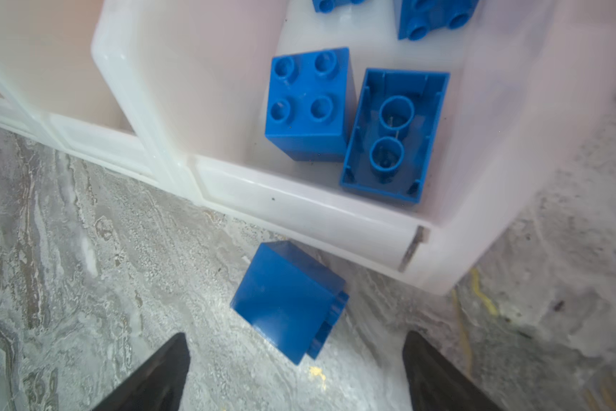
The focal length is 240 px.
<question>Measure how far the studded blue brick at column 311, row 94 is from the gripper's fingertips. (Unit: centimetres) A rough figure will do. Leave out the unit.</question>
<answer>9</answer>
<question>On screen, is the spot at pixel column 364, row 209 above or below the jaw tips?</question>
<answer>above</answer>
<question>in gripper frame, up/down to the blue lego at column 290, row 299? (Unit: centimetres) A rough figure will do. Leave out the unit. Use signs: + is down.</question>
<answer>-1</answer>
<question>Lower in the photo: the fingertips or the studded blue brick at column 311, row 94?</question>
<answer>the fingertips</answer>
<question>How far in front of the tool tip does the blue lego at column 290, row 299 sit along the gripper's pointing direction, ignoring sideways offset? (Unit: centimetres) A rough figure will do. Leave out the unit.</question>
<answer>1</answer>
